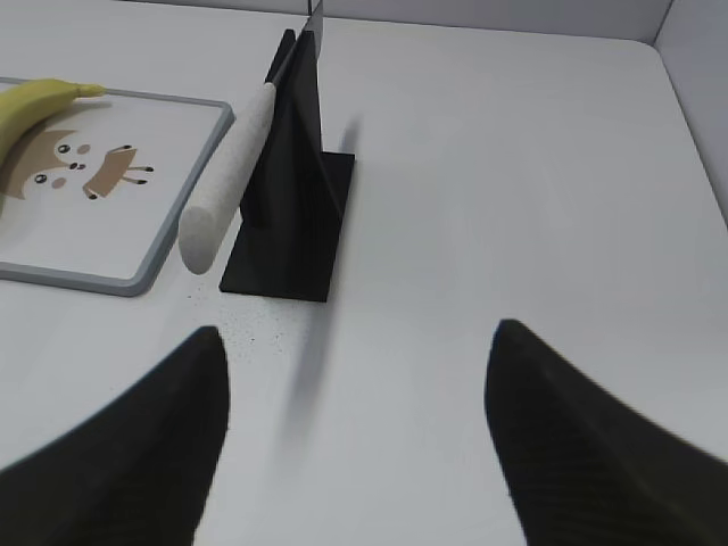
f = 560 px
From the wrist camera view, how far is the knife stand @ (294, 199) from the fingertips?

28.8 cm.

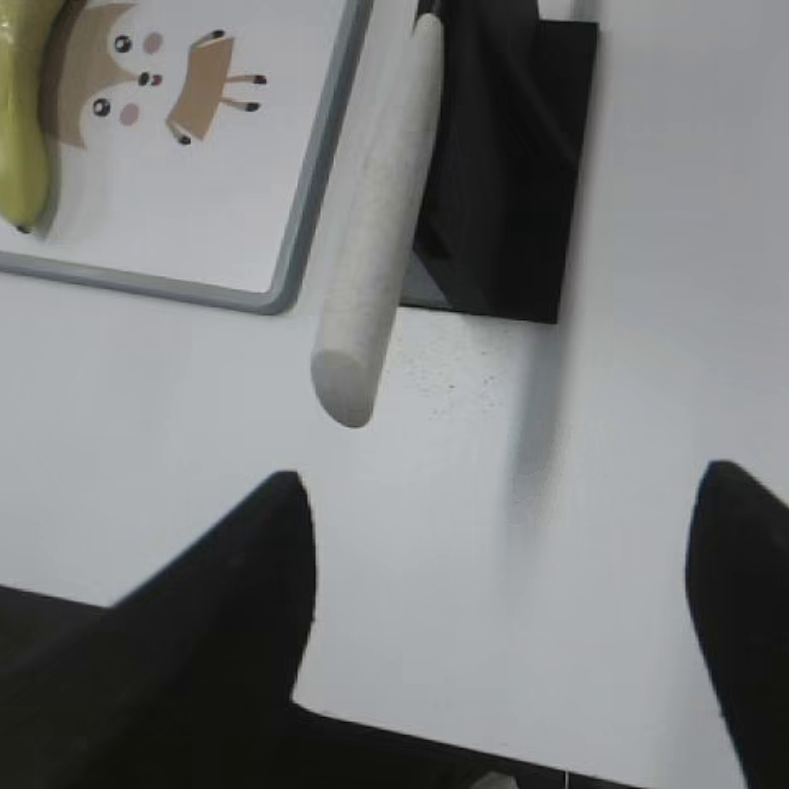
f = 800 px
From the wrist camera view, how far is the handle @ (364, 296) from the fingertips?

12.6 cm.

